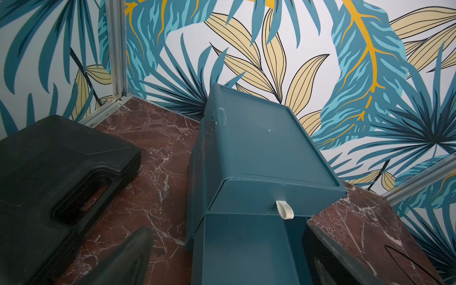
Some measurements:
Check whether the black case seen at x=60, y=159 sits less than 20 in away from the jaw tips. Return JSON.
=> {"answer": true}
